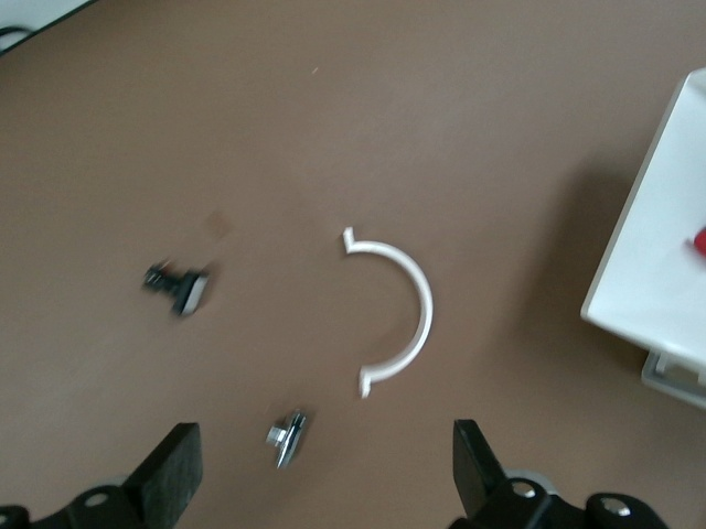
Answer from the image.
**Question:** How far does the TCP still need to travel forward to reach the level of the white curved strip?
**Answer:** 33.2 cm along the approach axis.

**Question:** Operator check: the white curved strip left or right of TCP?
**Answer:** Pretty sure it's right.

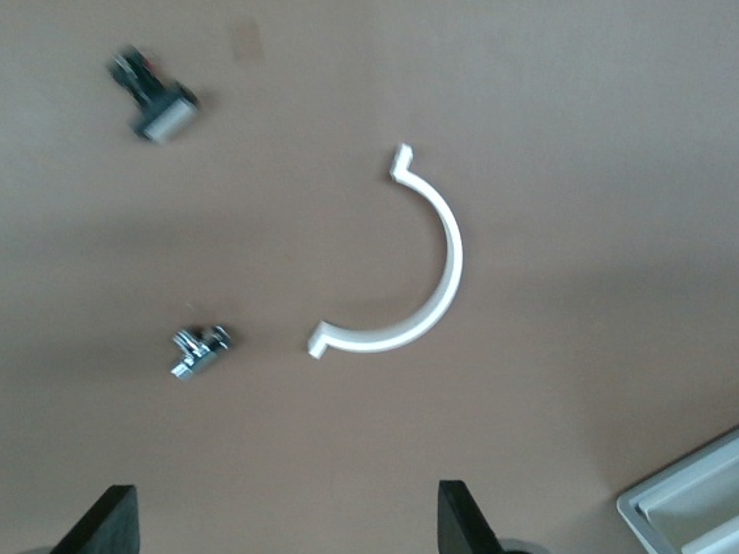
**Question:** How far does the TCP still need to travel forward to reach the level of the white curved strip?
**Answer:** 29.2 cm along the approach axis.

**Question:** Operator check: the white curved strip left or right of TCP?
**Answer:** Pretty sure it's right.

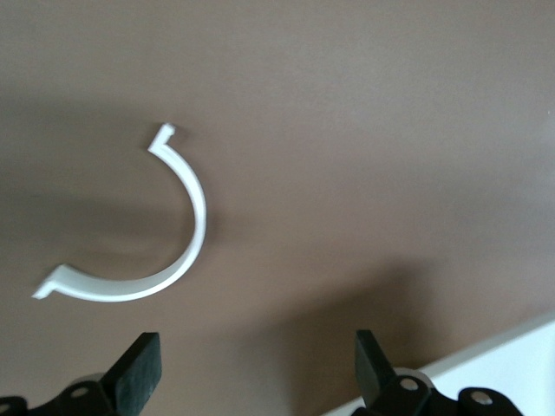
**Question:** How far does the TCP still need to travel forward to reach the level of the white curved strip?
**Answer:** 14.0 cm along the approach axis.

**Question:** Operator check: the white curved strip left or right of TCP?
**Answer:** Pretty sure it's left.

